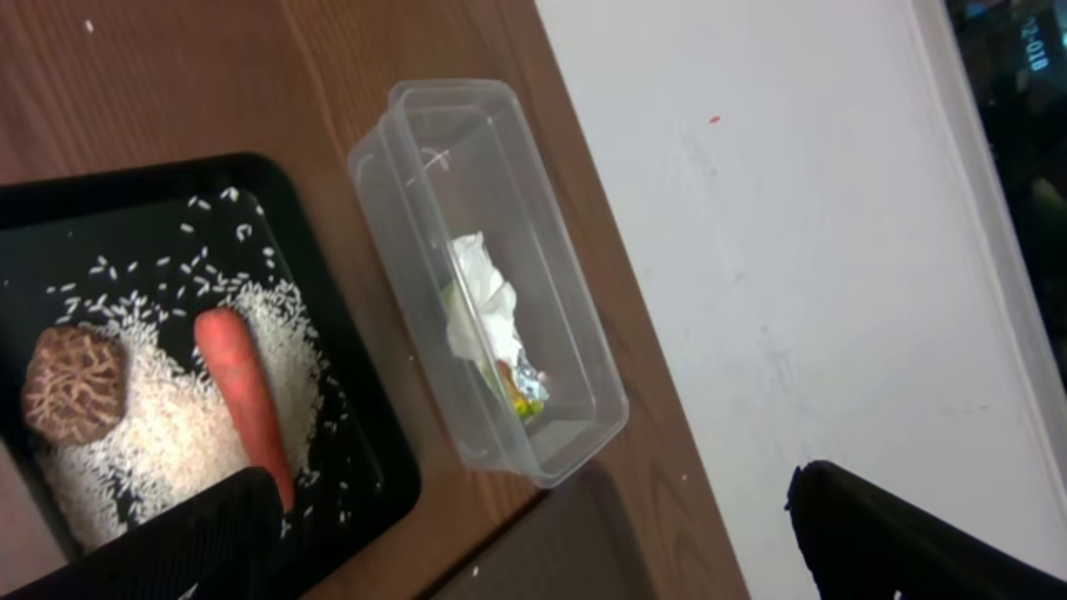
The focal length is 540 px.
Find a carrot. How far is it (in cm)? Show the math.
Location: (224, 339)
Edges: (211, 310), (293, 501)
Span in pixels = √((293 - 211)² + (501 - 310)²) = 208 px
Physical span ≈ 13.6 cm
Depth = focal length · physical span / span in pixels = 540 · 13.6 / 208 = 35.3 cm
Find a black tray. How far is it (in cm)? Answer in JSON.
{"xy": [109, 215], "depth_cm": 32.9}
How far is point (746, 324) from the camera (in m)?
0.647
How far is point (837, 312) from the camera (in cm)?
57.7
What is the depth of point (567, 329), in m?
0.502
